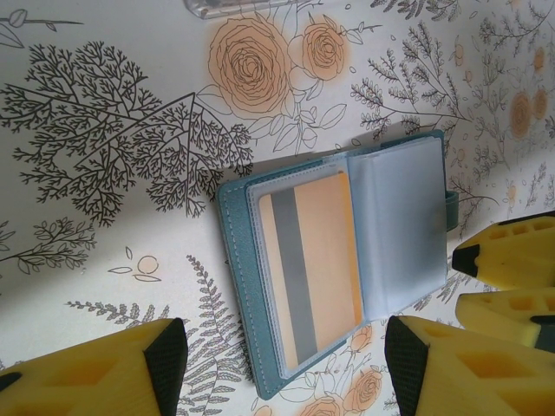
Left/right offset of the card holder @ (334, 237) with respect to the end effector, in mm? Right: 24 mm
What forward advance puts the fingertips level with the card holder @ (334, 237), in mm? 75 mm
